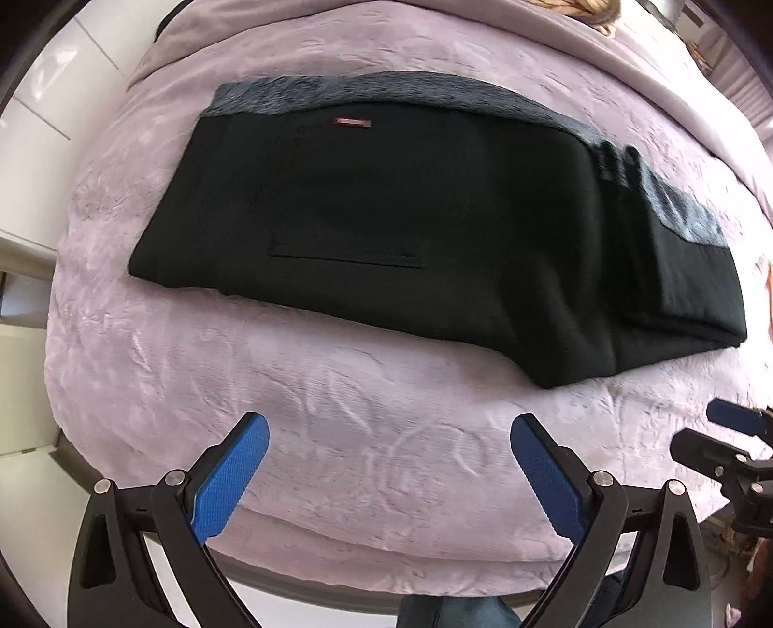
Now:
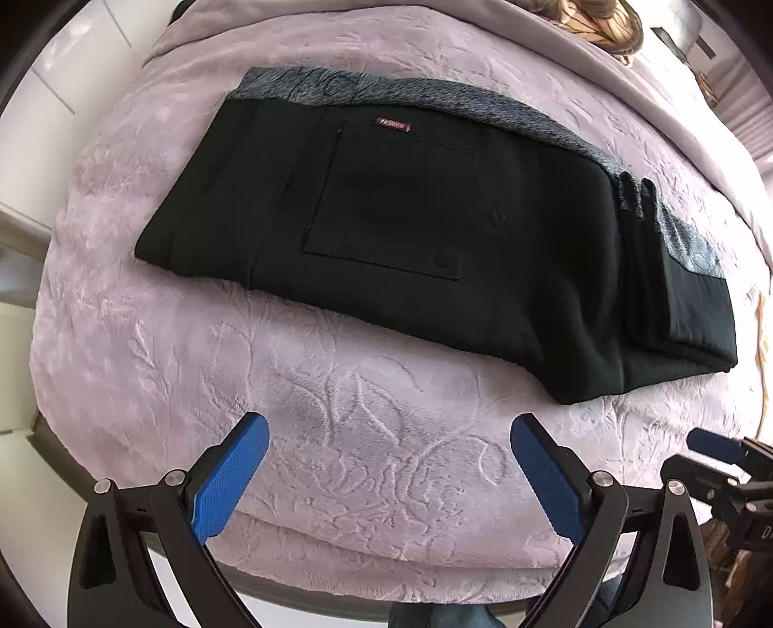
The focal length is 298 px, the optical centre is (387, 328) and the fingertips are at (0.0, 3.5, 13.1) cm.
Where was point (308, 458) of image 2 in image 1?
[289, 449]
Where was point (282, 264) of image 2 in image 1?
[254, 269]
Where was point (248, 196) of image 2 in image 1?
[221, 208]
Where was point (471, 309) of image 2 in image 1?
[436, 296]
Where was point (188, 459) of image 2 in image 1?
[187, 458]
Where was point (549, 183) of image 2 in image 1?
[517, 160]
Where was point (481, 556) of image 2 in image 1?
[466, 548]
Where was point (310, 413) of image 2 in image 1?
[288, 406]
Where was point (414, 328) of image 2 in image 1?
[381, 319]
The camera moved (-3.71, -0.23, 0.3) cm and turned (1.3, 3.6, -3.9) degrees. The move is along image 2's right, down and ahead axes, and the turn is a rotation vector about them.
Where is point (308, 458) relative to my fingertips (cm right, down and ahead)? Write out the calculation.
In image 1: (289, 449)
Lens distortion: too large to triangulate
Estimated depth ≈ 19.3 cm
Right of the camera ≈ -5.6 cm
Down from the camera ≈ 9.3 cm
From the fingertips = (right, down, depth) - fingertips = (-5.6, 9.3, 19.3) - (0.0, 3.5, 13.1) = (-5.6, 5.8, 6.2) cm
Between the fingers? no
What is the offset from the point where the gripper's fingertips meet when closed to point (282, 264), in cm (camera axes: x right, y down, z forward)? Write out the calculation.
In image 1: (254, 269)
Lens distortion: too large to triangulate
Estimated depth ≈ 20.0 cm
Right of the camera ≈ -7.4 cm
Down from the camera ≈ -4.5 cm
From the fingertips = (right, down, depth) - fingertips = (-7.4, -4.5, 20.0) - (0.0, 3.5, 13.1) = (-7.4, -8.0, 6.9) cm
Between the fingers? no
